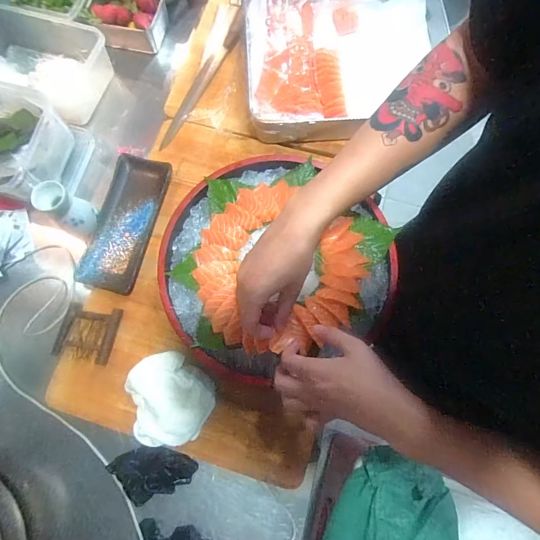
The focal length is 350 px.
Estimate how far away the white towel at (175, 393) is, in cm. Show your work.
Edges: (170, 350), (170, 447)
Actual span ≈ 12.9 cm
Span in the image = 447 - 350 = 97 px
Depth = focal length · actual span / span in the image = 350 · 12.9 / 97 = 46.5 cm
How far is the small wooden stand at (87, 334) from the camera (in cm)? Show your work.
Edges: (115, 309), (99, 365)
Actual span ≈ 8.6 cm
Span in the image = √((115 - 99)² + (365 - 309)²) = 58 px
Depth = focal length · actual span / span in the image = 350 · 8.6 / 58 = 51.9 cm
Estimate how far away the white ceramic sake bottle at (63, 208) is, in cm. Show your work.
Edges: (33, 187), (95, 227)
Actual span ≈ 10.7 cm
Span in the image = √((95 - 33)² + (227 - 187)²) = 74 px
Depth = focal length · actual span / span in the image = 350 · 10.7 / 74 = 50.6 cm
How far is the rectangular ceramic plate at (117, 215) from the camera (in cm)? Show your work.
Edges: (148, 160), (100, 289)
Actual span ≈ 21.5 cm
Span in the image = √((148 - 100)² + (289 - 160)²) = 138 px
Depth = focal length · actual span / span in the image = 350 · 21.5 / 138 = 54.5 cm
